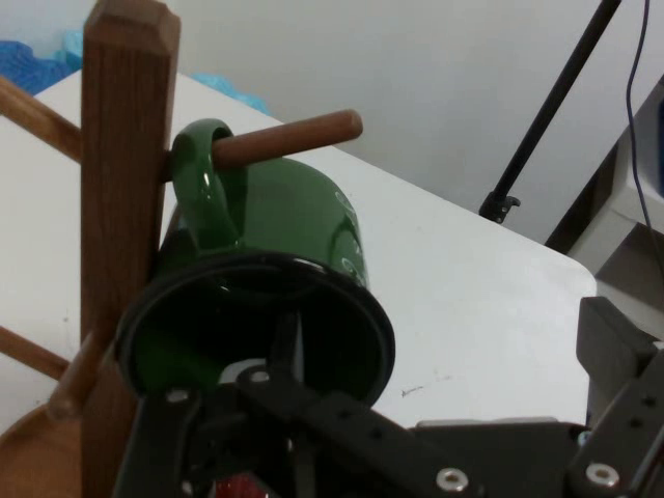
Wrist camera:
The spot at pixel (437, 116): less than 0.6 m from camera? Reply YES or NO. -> NO.
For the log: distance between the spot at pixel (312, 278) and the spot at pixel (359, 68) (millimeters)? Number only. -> 876
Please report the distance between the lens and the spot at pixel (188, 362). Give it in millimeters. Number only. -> 246
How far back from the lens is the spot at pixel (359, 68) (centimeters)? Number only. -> 101.5
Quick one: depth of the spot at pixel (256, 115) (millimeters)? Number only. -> 706
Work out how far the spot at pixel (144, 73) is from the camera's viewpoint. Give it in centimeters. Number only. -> 17.0
